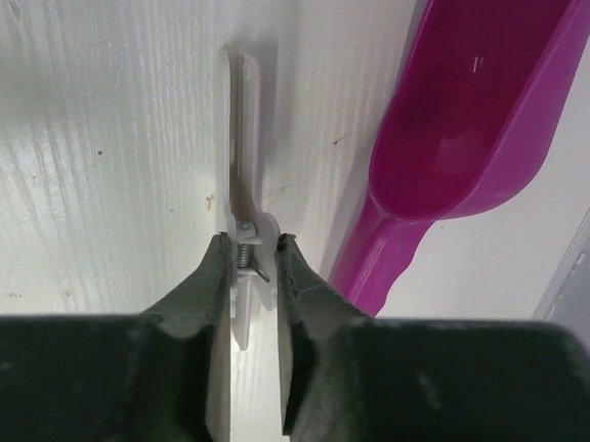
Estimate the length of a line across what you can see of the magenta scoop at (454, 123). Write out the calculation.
Physical size ≈ 5.9 cm
Edges: (392, 100), (544, 157)
Apparent size = sqrt((544 - 392)^2 + (157 - 100)^2) = 162 px
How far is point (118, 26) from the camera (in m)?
0.138
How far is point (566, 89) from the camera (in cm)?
10.9
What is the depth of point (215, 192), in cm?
17.6
